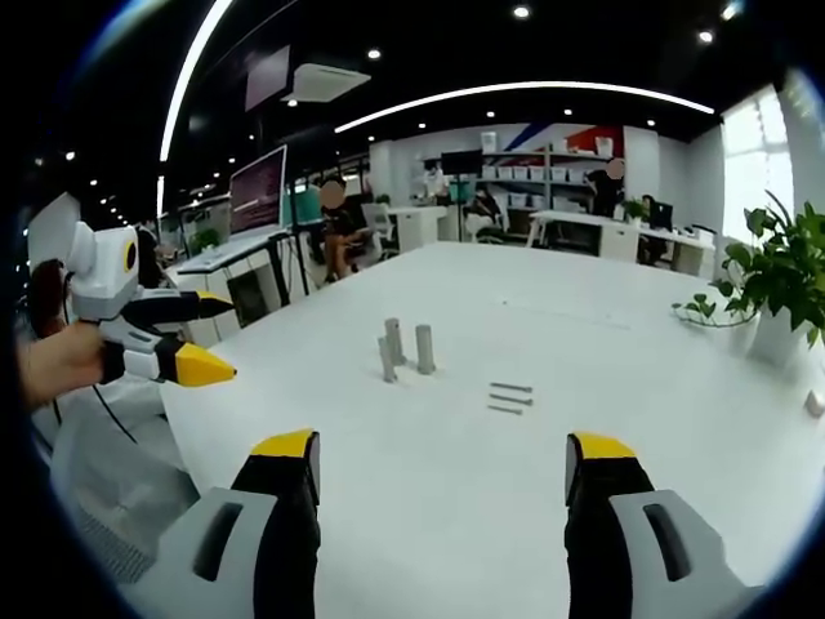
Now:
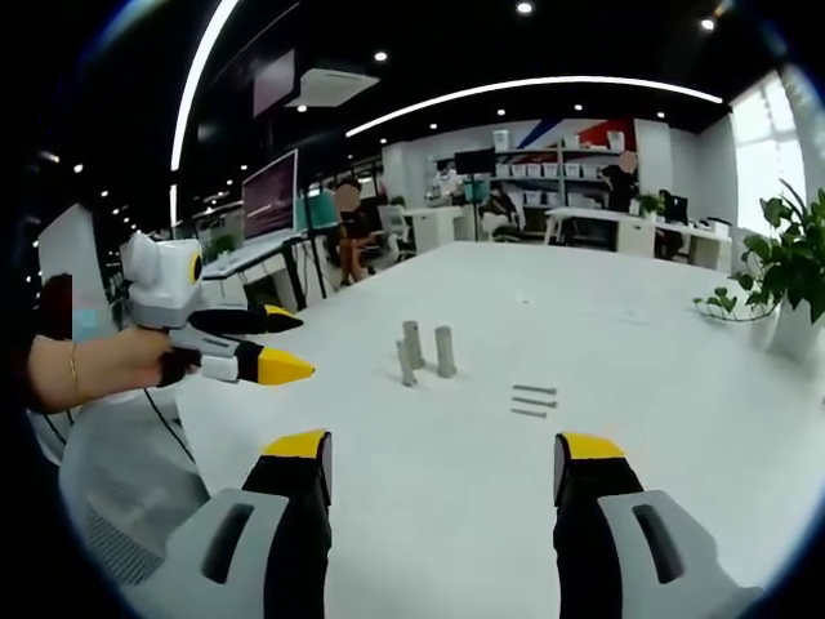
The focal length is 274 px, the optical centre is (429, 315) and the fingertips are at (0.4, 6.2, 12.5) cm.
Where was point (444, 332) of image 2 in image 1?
[424, 330]
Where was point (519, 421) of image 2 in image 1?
[496, 419]
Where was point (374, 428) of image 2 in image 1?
[356, 424]
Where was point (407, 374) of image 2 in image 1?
[389, 371]
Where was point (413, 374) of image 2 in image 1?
[394, 371]
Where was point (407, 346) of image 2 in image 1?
[389, 343]
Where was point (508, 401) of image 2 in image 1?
[485, 398]
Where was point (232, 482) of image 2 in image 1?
[221, 482]
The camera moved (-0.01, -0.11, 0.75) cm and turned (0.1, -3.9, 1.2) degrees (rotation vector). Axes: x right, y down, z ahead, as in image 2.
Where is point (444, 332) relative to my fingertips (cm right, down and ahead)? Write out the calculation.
In image 1: (424, 330)
Lens distortion: small
With the camera's turn undone = (424, 330) rotated by (-0.1, 3.9, -1.2) degrees = (443, 330)
Parallax in y = 330 − 332 = -2 px, too small to triangulate
Depth by eye ≈ 32.3 cm
Right of the camera = (x − centre x) × depth / focal length = (444 − 429) × 32.3 / 274 = 1.8 cm
Down from the camera = (y − centre y) × depth / focal length = (332 − 315) × 32.3 / 274 = 2.0 cm
From the fingertips = (right, down, depth) − fingertips = (1.8, 2.0, 32.3) − (0.4, 6.2, 12.5) = (1.4, -4.2, 19.8) cm
Is that point where the fingertips would close? no
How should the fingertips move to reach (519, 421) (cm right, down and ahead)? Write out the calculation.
In image 1: (496, 419)
Lens distortion: small
With the camera's turn undone = (496, 419) rotated by (-0.1, 3.9, -1.2) degrees = (518, 420)
Parallax in x = 518 − 519 = -1 px, too small to triangulate
Depth by eye ≈ 26.0 cm
Right of the camera ≈ 9.4 cm
Down from the camera ≈ 11.2 cm
From the fingertips = (right, down, depth) − fingertips = (9.4, 11.2, 26.0) − (0.4, 6.2, 12.5) = (9.0, 5.0, 13.5) cm
Is that point where the fingertips would close? no
